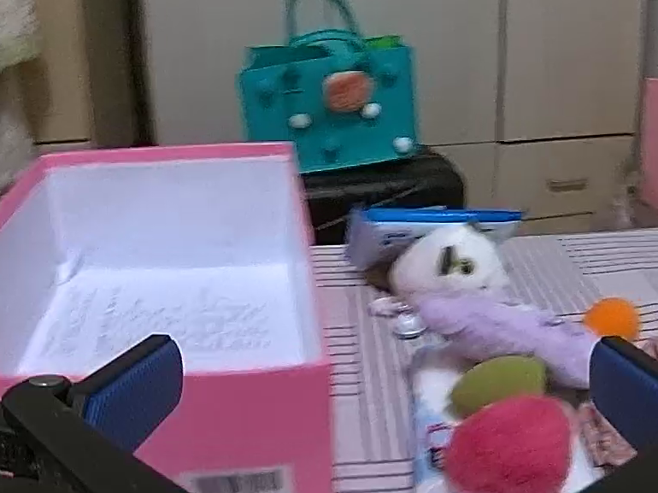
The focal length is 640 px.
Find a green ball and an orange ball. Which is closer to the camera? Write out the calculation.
Green ball: at (496, 379), depth ~ 32.2 cm
Orange ball: at (613, 317), depth ~ 39.9 cm
Depths: 32.2 < 39.9
Closer to the camera: green ball
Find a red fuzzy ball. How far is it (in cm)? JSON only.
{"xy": [513, 452], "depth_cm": 26.7}
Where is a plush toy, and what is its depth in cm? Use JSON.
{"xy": [483, 298], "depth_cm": 35.7}
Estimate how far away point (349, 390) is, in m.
0.392
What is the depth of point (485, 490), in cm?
26.8
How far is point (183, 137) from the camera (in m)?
1.224
